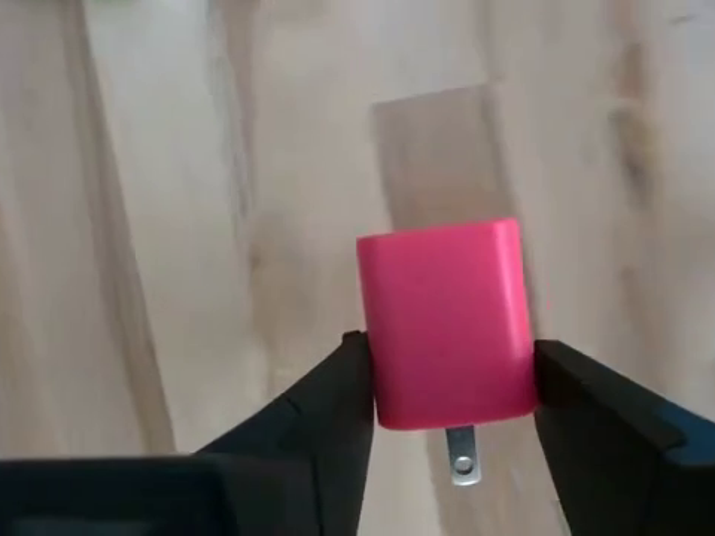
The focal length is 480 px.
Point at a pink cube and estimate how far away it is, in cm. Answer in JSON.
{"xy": [441, 273], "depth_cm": 9.3}
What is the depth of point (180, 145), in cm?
15.8
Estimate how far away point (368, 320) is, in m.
0.097
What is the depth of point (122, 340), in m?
0.165
